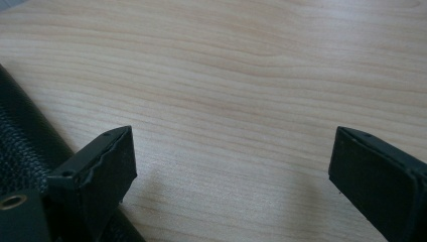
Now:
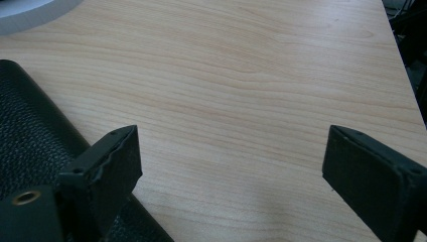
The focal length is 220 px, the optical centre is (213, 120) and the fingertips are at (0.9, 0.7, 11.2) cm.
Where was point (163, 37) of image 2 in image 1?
[163, 15]
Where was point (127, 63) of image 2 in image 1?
[120, 47]
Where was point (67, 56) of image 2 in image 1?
[50, 42]
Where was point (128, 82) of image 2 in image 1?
[121, 71]
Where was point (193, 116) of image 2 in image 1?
[201, 112]
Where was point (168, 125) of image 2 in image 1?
[170, 124]
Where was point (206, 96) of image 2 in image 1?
[216, 86]
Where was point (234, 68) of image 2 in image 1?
[248, 50]
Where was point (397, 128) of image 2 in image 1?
out of view
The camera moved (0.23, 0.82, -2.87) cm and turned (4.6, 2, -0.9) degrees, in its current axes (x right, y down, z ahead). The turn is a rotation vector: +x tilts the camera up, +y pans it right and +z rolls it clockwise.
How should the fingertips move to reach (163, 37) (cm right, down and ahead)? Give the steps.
Same point in image 1: (163, 15)
Lens distortion: small
With the camera's turn undone = (163, 15) rotated by (-4.6, -2, 0.9) degrees = (158, 34)
Shift in x = 158 - 163 = -5 px, too small to triangulate
Depth by eye ~ 20.3 cm
Right of the camera = (x - centre x) * depth / focal length = (163 - 213) * 20.3 / 220 = -4.6 cm
Down from the camera = (y - centre y) * depth / focal length = (37 - 120) * 20.3 / 220 = -7.7 cm
From the fingertips = (right, down, depth) - fingertips = (-4.6, -7.7, 20.3) - (0.9, 0.7, 11.2) = (-5.5, -8.4, 9.1) cm
If I closed now, would that point be between the fingertips? no
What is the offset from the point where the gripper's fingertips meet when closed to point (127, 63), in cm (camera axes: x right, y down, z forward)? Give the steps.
Same point in image 1: (120, 47)
Lens distortion: small
With the camera's turn undone = (120, 47) rotated by (-4.6, -2, 0.9) degrees = (114, 64)
Shift in x = 114 - 127 = -13 px
Pixels from centre = 114 - 213 = -99 px
Depth = (focal length * move right - pixels from centre * move ahead) / shift = (220 * 0.23 - (-99) * (-2.87)) / (-13) = (50.6 - 284.13) / (-13) = -233.53 / (-13) = 18.0 cm
Right of the camera = (x - centre x) * depth / focal length = (127 - 213) * 18.0 / 220 = -7.0 cm
Down from the camera = (y - centre y) * depth / focal length = (63 - 120) * 18.0 / 220 = -4.7 cm
From the fingertips = (right, down, depth) - fingertips = (-7.0, -4.7, 18.0) - (0.9, 0.7, 11.2) = (-7.9, -5.4, 6.8) cm
If I closed now, would that point be between the fingertips? no
